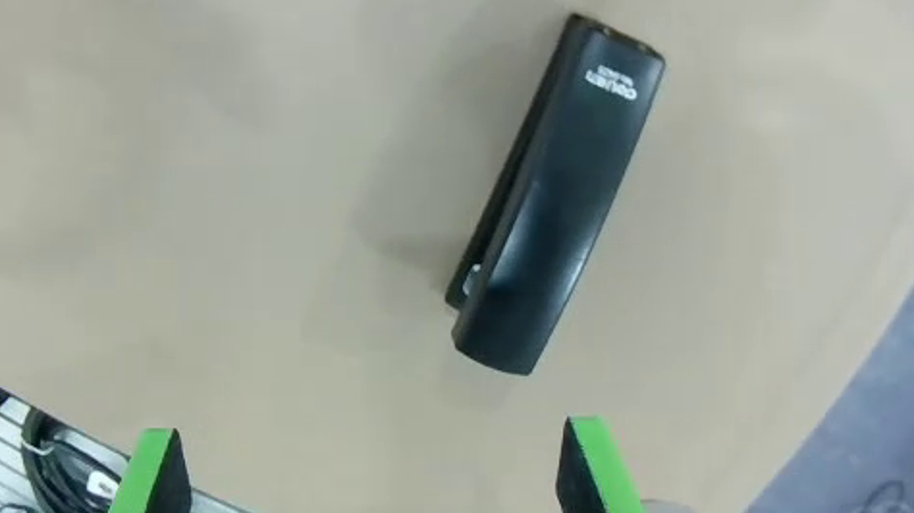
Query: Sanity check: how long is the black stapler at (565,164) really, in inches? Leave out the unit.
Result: 4.5
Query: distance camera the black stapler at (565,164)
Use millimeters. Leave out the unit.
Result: 209
